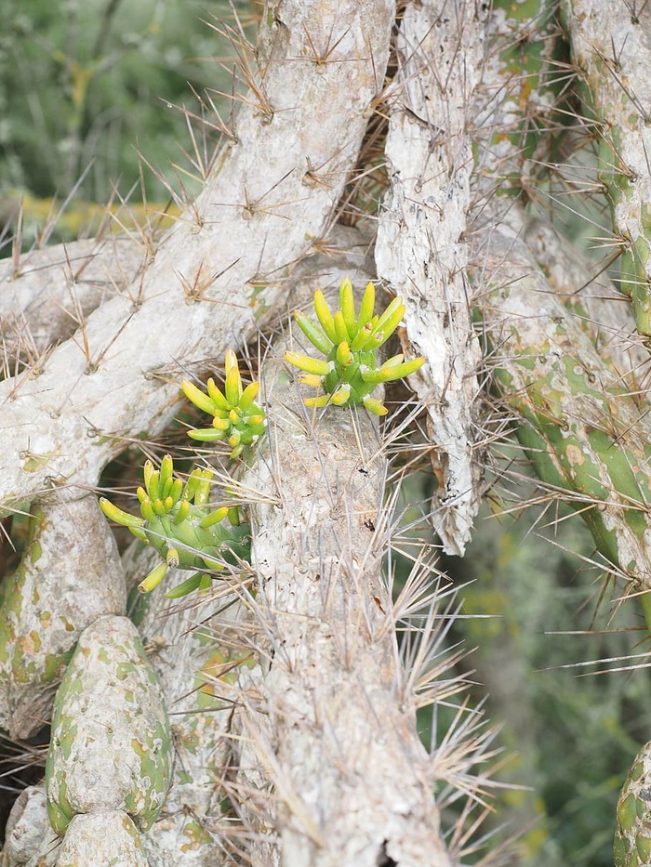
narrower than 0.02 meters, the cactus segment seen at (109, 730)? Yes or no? No.
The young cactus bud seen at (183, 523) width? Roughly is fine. Approximately 0.05 meters.
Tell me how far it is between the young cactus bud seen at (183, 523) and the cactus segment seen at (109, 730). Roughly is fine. Approximately 0.08 meters.
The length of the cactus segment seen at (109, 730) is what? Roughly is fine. Approximately 0.07 meters.
